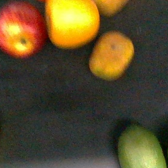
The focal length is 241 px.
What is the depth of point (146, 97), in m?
0.323
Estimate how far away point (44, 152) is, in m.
0.313
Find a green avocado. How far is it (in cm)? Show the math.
Pixel: (142, 159)
Edge pixels: (120, 167), (163, 153)
Span in the image = √((163 - 120)² + (167 - 153)²) = 45 px
True span ≈ 4.8 cm
Depth = focal length × true span / span in the image = 241 × 4.8 / 45 = 25.7 cm
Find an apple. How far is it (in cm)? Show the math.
Pixel: (20, 29)
Edge pixels: (4, 7), (34, 53)
Span in the image = √((34 - 4)² + (53 - 7)²) = 55 px
True span ≈ 7.3 cm
Depth = focal length × true span / span in the image = 241 × 7.3 / 55 = 32.0 cm
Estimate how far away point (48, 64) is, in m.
0.356
